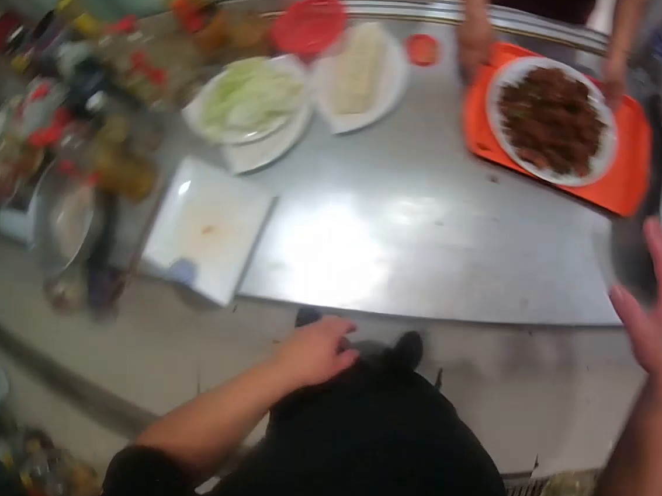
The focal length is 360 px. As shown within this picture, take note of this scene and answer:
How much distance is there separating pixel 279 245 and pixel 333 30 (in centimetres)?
48.3

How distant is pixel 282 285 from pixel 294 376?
262 mm

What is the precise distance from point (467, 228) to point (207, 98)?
0.585m

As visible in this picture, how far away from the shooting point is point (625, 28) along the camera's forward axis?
0.460 meters

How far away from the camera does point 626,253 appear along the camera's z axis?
1.916ft

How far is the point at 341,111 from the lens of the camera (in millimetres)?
664

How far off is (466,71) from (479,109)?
89 mm

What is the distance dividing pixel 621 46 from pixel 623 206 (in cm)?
35.6

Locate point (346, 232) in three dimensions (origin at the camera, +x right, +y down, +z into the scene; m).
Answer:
(0.030, -0.029, 0.687)

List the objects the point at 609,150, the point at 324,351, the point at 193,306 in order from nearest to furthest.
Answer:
the point at 324,351 → the point at 609,150 → the point at 193,306

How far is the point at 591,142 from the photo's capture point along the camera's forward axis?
544mm

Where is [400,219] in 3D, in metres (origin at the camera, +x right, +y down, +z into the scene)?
(0.128, -0.052, 0.659)

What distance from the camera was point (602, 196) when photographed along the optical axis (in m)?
0.550

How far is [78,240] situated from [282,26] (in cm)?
71.4

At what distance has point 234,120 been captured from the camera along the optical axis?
0.658 metres

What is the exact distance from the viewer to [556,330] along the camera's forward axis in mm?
1217

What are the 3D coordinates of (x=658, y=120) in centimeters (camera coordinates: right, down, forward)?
(80.3, -29.9, 56.4)

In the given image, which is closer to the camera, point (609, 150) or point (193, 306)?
point (609, 150)

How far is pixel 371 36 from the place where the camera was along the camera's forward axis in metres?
0.661

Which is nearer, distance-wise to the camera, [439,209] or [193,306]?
[439,209]

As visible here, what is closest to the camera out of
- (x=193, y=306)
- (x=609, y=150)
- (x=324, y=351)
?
(x=324, y=351)

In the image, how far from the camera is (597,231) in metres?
0.560
